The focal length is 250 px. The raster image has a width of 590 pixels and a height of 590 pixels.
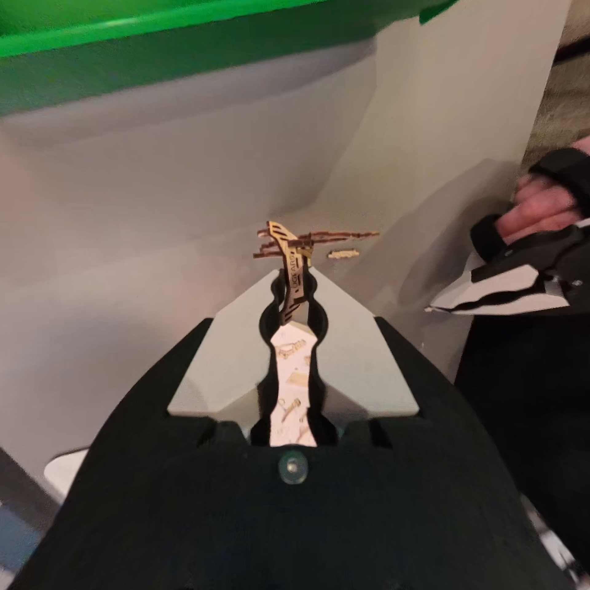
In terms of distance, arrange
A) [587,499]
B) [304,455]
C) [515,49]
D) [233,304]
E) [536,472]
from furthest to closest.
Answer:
[536,472] → [587,499] → [515,49] → [233,304] → [304,455]

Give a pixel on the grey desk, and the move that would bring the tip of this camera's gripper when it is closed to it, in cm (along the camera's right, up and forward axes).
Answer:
[127, 239], offset (-13.6, 3.0, 5.0)

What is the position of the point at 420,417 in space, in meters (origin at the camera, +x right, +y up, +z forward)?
(0.031, -0.031, 0.062)

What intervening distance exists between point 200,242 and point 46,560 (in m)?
0.200

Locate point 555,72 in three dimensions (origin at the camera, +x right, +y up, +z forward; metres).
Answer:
(0.951, 0.812, 0.903)

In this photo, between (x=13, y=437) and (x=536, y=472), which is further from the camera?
(x=536, y=472)

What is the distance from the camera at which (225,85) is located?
0.572 ft

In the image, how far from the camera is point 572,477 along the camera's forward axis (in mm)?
263

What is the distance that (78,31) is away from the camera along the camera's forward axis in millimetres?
81

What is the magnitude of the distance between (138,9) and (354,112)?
6.02 inches

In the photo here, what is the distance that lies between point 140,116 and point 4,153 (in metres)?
0.090

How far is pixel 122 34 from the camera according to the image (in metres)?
0.085

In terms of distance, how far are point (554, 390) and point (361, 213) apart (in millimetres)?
305

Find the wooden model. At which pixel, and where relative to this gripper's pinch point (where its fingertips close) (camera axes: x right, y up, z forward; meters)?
(295,255), offset (0.000, 0.006, -0.015)

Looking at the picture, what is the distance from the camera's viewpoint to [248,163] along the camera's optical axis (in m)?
0.198

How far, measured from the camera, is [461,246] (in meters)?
0.282

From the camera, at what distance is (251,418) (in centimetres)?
7.1

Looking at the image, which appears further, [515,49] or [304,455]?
[515,49]

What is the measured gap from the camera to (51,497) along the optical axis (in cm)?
30.7

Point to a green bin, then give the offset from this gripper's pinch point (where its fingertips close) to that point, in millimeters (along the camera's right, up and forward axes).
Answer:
(159, 48), offset (-76, 122, -13)
